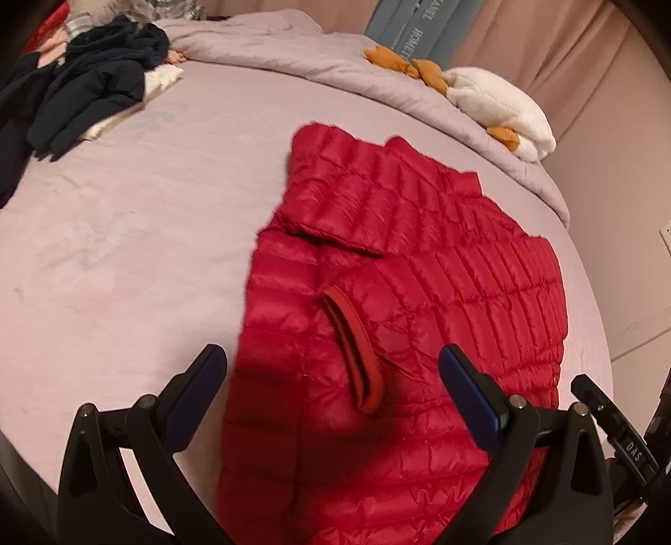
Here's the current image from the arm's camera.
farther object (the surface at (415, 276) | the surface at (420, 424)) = surface at (415, 276)
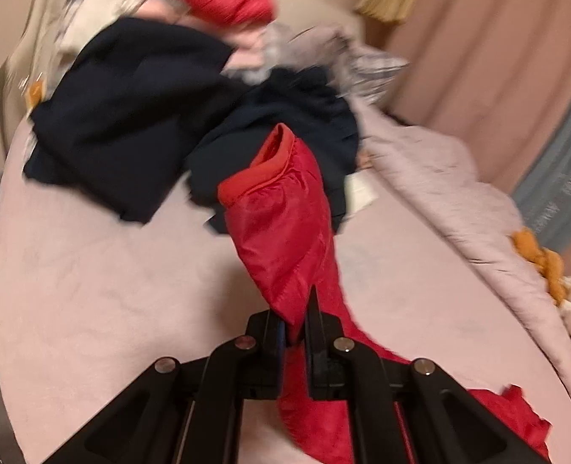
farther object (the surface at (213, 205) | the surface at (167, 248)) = surface at (213, 205)
